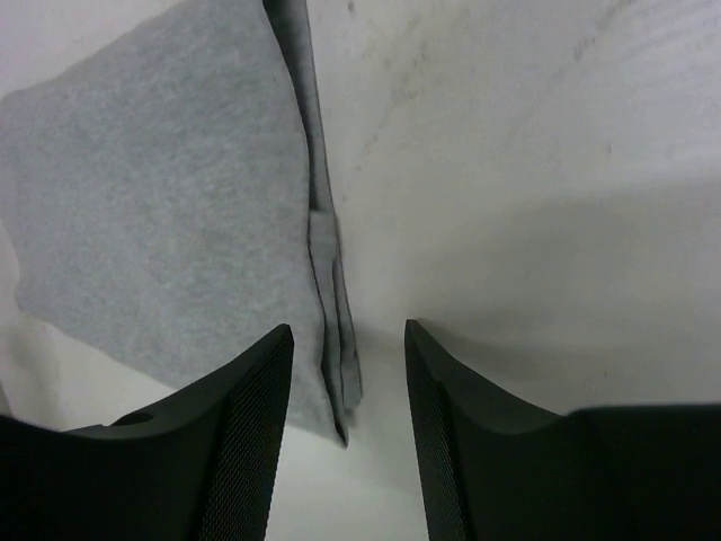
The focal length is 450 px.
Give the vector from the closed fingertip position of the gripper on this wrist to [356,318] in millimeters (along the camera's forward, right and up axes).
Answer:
(19, 3, 3)

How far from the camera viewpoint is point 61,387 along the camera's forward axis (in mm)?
431

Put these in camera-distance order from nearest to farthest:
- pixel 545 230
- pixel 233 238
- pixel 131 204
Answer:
1. pixel 545 230
2. pixel 233 238
3. pixel 131 204

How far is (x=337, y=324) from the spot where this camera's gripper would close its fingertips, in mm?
25

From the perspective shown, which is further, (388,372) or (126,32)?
(126,32)

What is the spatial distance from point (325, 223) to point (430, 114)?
57mm

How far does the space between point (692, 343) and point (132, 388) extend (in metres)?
0.33

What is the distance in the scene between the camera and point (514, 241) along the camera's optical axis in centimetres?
12.4

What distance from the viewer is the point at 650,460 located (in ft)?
0.10

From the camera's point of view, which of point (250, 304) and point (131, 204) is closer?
point (250, 304)

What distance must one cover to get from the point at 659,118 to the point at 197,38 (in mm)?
172

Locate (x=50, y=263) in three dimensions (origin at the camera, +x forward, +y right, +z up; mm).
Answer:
(360, -257, 9)

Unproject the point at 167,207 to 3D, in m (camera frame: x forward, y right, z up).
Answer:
(0.229, -0.101, 0.035)

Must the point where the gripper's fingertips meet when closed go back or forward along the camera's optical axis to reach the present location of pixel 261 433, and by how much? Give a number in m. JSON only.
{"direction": "back", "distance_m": 0.043}

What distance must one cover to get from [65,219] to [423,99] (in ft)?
0.98

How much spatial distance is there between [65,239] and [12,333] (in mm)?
262

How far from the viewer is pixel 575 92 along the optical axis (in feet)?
0.35

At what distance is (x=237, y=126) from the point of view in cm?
18.2

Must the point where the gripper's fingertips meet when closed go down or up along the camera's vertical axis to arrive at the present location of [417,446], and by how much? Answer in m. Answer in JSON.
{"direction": "down", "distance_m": 0.030}

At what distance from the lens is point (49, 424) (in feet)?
1.64

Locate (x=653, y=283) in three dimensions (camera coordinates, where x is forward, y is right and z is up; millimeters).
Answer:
(106, 71, -2)

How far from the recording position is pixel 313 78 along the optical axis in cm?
15.2

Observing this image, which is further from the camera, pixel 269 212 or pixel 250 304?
pixel 250 304

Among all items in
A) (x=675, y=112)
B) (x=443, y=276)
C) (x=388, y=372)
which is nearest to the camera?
(x=675, y=112)

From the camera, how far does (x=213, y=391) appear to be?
89mm

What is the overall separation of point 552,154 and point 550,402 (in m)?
0.07

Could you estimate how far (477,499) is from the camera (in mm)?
60
